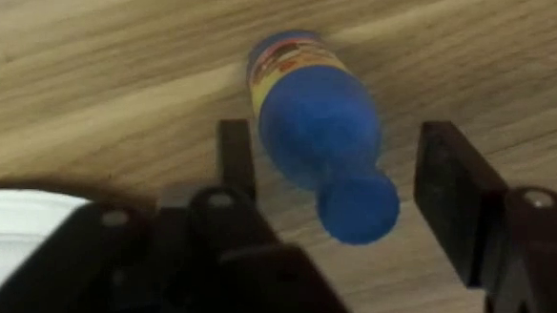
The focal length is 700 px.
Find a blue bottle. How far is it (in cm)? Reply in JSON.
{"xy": [315, 109], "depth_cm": 17.8}
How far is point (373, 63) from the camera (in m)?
0.252
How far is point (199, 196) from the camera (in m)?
0.126
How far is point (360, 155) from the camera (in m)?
0.163
